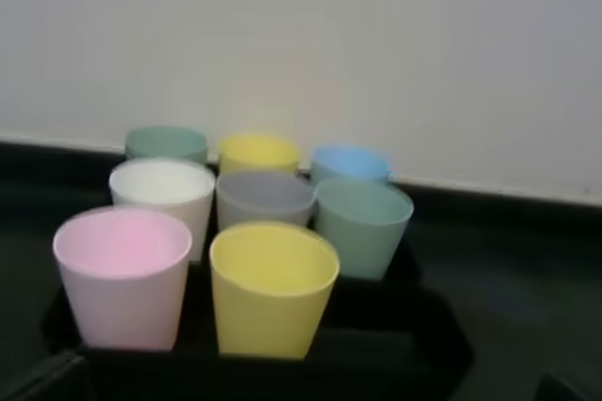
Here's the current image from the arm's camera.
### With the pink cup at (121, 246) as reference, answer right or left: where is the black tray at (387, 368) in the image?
right

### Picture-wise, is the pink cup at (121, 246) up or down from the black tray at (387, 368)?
up

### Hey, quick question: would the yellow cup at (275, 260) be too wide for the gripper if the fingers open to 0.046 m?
yes

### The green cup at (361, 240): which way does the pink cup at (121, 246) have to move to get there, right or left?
right

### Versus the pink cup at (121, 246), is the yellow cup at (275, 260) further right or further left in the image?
right

